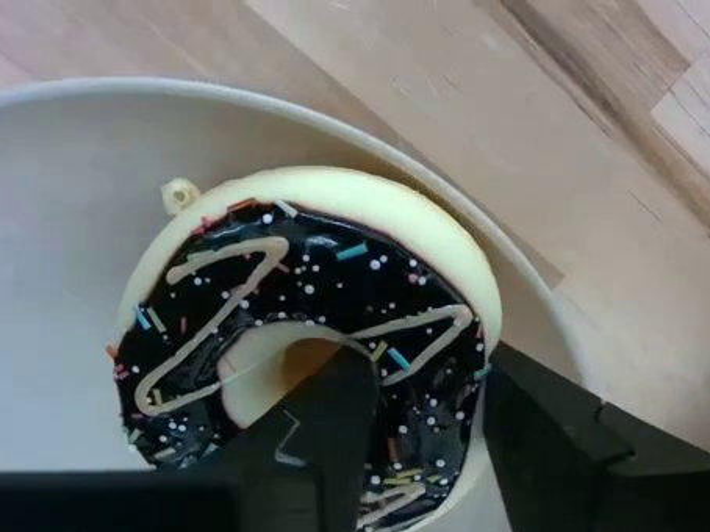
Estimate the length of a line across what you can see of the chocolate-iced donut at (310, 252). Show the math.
Physical span: about 6.7 cm
Edges: (134, 275), (477, 394)
Span in the image = sqrt((477 - 134)^2 + (394 - 275)^2) = 363 px
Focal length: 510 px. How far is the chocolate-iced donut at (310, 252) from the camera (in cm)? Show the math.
Distance = focal length * physical span / span in the image = 510 * 6.7 / 363 = 9.4 cm
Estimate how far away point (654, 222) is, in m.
0.135
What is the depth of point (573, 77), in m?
0.123
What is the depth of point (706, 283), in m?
0.141
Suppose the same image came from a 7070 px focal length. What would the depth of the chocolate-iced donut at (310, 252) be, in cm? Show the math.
Distance = focal length * physical span / span in the image = 7070 * 6.7 / 363 = 130.5 cm
